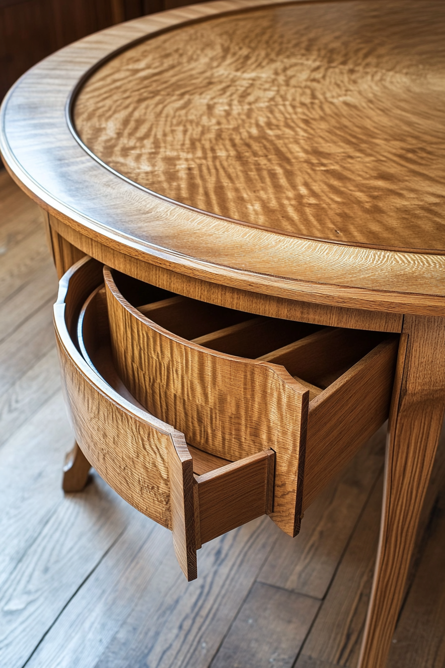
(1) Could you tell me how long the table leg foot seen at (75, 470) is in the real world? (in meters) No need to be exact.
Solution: 0.1
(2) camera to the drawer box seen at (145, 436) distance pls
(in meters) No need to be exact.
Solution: 1.1
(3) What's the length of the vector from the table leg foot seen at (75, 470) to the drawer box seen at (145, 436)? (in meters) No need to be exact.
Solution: 0.8
